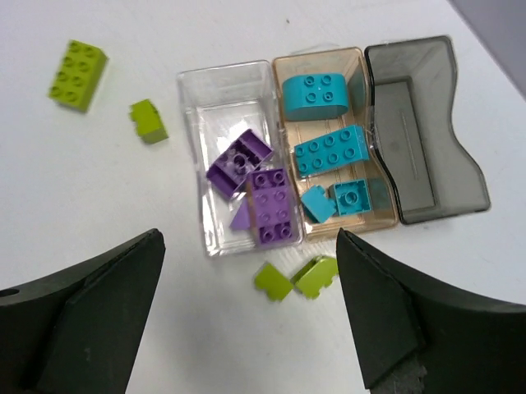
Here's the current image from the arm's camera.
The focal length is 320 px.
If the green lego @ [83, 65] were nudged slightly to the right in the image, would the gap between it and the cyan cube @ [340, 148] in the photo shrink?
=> yes
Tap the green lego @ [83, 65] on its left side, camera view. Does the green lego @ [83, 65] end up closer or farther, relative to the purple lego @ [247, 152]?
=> closer
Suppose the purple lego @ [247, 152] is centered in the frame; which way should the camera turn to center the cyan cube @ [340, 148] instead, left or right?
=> right
